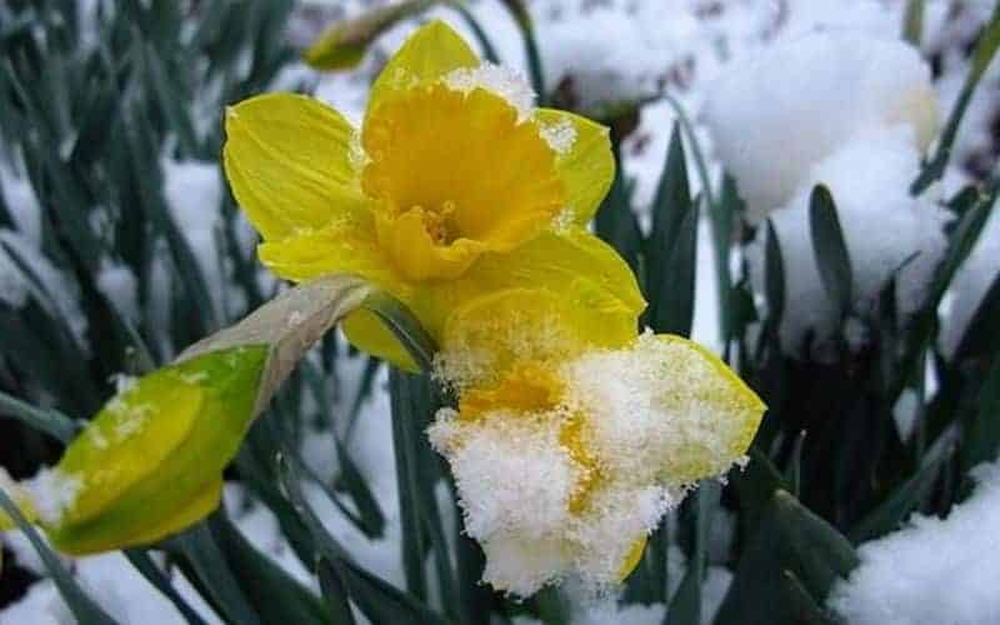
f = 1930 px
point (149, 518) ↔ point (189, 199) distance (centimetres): 35.3
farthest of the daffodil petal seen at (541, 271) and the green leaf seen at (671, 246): green leaf
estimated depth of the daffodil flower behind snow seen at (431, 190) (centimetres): 32.0
